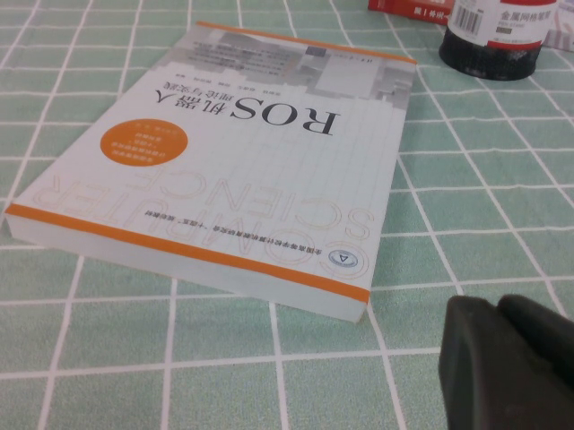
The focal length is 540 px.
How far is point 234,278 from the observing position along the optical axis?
0.873ft

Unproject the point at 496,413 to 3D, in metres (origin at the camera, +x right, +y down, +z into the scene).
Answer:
(0.027, 0.024, 0.069)

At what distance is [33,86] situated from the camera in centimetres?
41.3

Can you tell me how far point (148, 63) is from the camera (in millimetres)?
449

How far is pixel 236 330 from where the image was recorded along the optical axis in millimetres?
255

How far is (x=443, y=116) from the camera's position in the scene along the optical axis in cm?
41.1

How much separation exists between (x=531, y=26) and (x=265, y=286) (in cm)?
32.3

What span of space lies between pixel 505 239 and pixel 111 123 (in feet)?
0.816

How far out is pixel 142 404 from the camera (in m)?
0.226

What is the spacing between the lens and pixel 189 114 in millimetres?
360

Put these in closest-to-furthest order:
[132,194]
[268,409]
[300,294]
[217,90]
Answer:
1. [268,409]
2. [300,294]
3. [132,194]
4. [217,90]

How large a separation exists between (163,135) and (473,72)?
27.4 cm

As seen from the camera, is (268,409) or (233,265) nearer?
(268,409)

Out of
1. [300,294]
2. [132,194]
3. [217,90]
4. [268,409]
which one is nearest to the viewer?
[268,409]

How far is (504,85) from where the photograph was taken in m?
0.452

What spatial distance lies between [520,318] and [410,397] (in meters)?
0.144

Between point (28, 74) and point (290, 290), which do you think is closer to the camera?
point (290, 290)

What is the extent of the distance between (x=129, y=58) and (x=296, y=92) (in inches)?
6.18

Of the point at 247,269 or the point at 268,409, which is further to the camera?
the point at 247,269

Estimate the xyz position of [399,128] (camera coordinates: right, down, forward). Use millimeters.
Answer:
(79, -62, 363)

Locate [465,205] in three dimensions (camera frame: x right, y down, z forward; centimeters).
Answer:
(11.3, -1.0, 33.3)

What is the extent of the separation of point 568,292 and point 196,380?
0.636ft

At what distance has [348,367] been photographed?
9.55 inches
